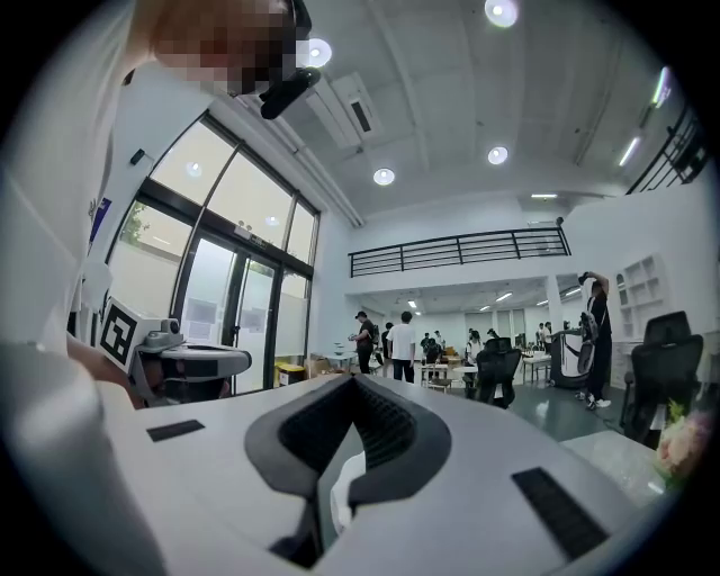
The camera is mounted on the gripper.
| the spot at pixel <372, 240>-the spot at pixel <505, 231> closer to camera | spot at pixel <505, 231> |
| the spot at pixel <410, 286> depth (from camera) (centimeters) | 408 |
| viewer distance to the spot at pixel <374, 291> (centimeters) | 447 |
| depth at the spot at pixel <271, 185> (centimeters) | 303 |
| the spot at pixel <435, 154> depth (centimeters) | 381 |
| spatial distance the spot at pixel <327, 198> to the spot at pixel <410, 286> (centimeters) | 323 |
